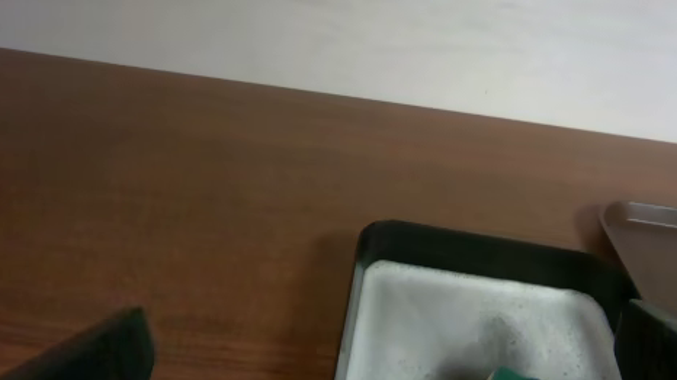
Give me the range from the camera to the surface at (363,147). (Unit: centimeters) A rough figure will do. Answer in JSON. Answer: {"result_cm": 50}
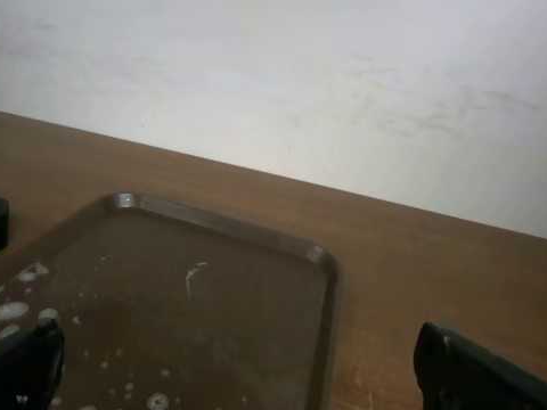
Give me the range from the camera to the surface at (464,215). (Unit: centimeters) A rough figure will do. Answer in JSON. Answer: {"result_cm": 62}
